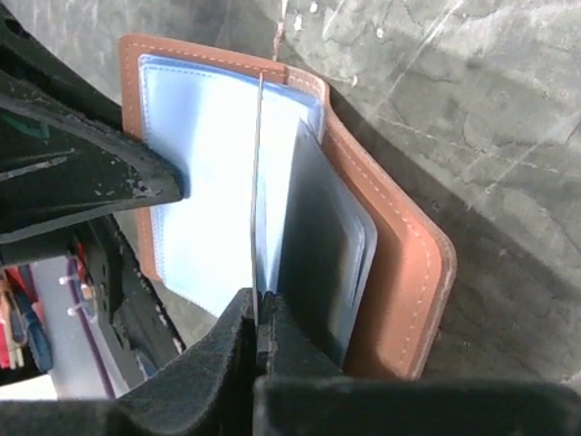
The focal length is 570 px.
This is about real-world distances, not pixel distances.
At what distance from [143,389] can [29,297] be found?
2.723 feet

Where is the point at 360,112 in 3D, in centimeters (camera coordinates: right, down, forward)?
(1.9, -2.8, 15.2)

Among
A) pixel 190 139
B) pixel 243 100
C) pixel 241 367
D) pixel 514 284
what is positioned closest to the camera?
pixel 241 367

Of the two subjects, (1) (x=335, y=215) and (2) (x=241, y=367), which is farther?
(1) (x=335, y=215)

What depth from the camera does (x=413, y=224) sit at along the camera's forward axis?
12.7 cm

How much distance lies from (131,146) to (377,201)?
0.097m

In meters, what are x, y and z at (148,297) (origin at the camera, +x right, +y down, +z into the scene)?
(-0.089, 0.050, 0.350)

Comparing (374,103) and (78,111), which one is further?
(78,111)

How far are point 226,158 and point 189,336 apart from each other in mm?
151

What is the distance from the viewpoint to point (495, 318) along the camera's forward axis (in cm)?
12.6

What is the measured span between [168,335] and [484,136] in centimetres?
25.3

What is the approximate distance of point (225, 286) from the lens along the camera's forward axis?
204 mm

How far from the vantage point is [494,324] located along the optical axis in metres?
0.127

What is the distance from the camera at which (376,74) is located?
0.144 metres

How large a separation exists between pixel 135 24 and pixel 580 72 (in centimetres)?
23.4

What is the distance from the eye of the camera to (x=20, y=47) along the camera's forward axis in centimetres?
19.8

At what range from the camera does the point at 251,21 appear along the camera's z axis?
19.0 centimetres

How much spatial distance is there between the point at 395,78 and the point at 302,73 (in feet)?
0.122

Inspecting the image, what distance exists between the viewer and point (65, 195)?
206mm

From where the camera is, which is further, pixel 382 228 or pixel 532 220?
pixel 382 228

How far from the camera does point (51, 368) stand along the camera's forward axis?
83.2cm

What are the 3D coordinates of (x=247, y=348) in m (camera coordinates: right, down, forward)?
(-0.008, 0.024, 0.106)

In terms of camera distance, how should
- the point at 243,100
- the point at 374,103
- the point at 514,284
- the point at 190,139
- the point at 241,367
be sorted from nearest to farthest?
the point at 241,367 → the point at 514,284 → the point at 374,103 → the point at 243,100 → the point at 190,139
